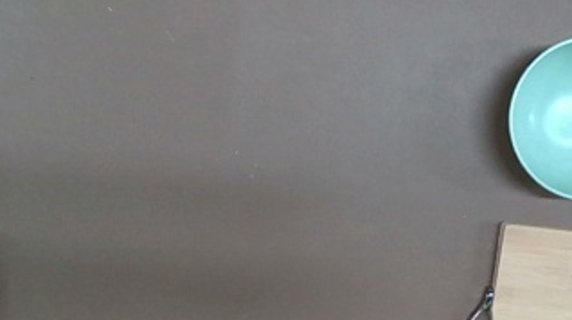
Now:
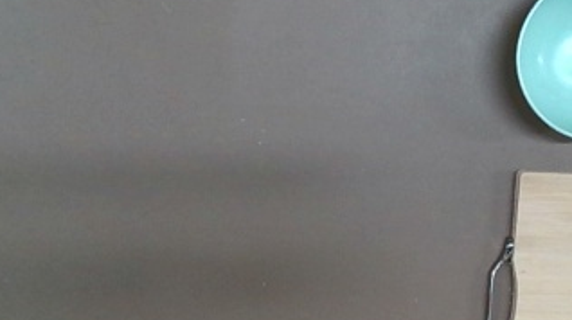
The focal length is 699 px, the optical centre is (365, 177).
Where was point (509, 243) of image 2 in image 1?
[489, 293]
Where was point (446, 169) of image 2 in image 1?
[433, 216]
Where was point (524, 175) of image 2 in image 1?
[508, 227]
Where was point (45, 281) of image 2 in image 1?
[24, 298]
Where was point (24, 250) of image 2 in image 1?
[5, 265]
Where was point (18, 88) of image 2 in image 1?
[15, 104]
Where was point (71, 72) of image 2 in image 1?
[69, 92]
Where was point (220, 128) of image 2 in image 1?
[213, 159]
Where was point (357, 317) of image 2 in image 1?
out of view
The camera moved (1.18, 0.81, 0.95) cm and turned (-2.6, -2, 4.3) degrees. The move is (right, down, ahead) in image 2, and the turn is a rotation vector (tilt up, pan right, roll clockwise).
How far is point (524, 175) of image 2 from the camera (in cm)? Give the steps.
Match in image 1: (508, 227)
Lens distortion: small
Without the rotation = (508, 227) rotated by (2.6, 2, -4.3) degrees = (535, 184)
Shift in x = 535 - 524 = 11 px
Pixels from centre = 535 - 365 = 170 px
Depth = (focal length * move right - pixels from centre * move ahead) / shift = (699 * 1.18 - 170 * 0.95) / 11 = (824.82 - 161.5) / 11 = 663.32 / 11 = 60.3 cm
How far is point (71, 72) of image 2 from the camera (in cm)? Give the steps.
Match in image 1: (69, 92)
Lens distortion: small
Without the rotation = (69, 92) rotated by (2.6, 2, -4.3) degrees = (89, 82)
Shift in x = 89 - 71 = 18 px
Pixels from centre = 89 - 365 = -276 px
Depth = (focal length * move right - pixels from centre * move ahead) / shift = (699 * 1.18 - (-276) * 0.95) / 18 = (824.82 - (-262.2)) / 18 = 1087.02 / 18 = 60.4 cm
